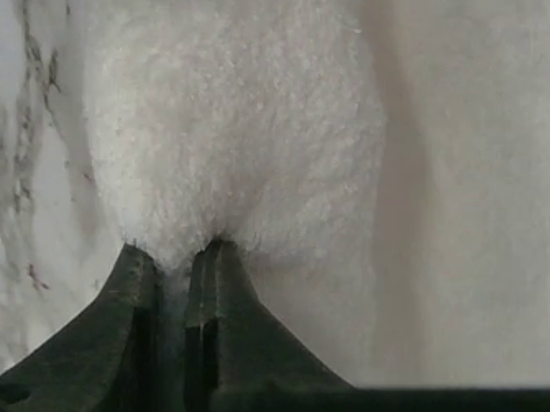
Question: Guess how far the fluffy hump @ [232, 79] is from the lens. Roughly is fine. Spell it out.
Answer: One hundred thirty-four millimetres.

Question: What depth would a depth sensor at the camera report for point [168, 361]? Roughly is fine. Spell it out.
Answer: One hundred three millimetres.

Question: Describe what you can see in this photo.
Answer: A fluffy white piece of fabric, like a folded or rolled towel, runs up the middle of the view, with a dark two-fingered gripper at its near end. To the left is a white marbled surface with dark veins, and to the right is a smoother pale area.

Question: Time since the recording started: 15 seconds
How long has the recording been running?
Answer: 15 seconds

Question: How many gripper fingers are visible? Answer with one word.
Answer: Two

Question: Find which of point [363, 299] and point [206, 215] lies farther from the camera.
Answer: Point [363, 299].

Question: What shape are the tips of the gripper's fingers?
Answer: Tapered, narrowing towards the end

